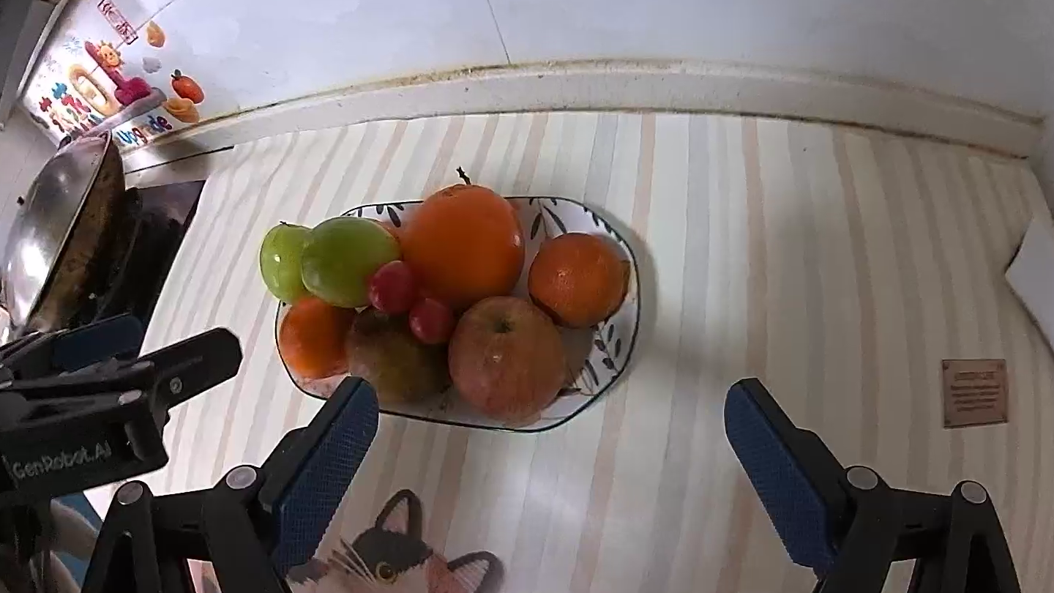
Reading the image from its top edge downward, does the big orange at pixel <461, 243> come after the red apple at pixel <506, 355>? no
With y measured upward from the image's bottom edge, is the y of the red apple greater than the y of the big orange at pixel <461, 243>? no
